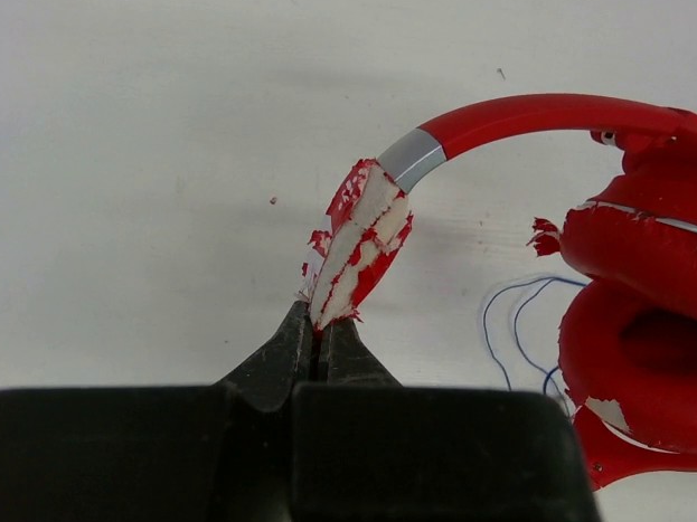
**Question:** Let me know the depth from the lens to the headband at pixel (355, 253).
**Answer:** 4.5 inches

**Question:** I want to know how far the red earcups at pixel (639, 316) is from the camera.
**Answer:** 6.6 inches

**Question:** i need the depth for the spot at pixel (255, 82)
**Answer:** 13.6 inches

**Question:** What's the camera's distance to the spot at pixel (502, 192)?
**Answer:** 13.9 inches

